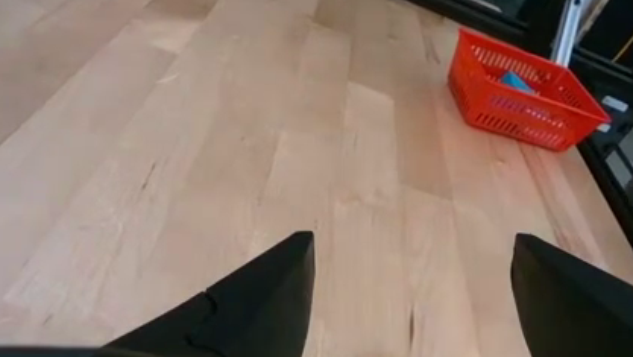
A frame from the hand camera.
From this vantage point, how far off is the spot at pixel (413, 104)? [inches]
It's roughly 18.7 inches from the lens.
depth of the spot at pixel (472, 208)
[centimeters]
About 37.8 centimeters from the camera.
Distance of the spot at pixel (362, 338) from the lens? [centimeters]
It's about 25.9 centimeters away.
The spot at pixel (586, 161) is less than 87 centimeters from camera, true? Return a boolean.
true
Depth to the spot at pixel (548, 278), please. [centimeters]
Close to 8.4 centimeters.
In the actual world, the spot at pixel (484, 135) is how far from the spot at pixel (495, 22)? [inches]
Best guess: 13.5 inches.
